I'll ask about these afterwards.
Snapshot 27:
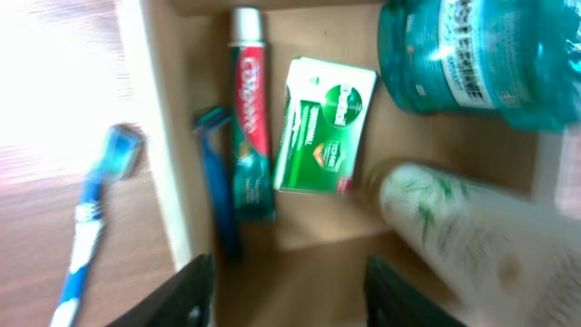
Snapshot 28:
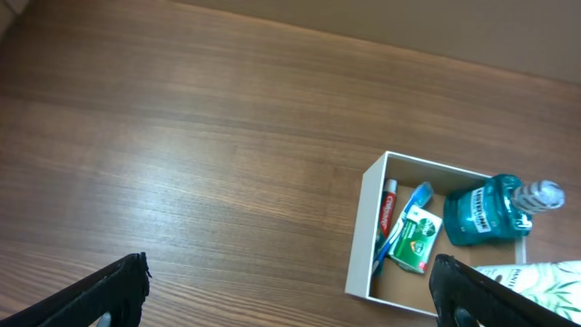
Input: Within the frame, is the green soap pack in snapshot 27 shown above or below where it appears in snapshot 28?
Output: above
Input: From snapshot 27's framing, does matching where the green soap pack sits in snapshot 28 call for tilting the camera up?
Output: yes
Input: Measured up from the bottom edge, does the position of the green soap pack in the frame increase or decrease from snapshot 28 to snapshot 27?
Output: increase
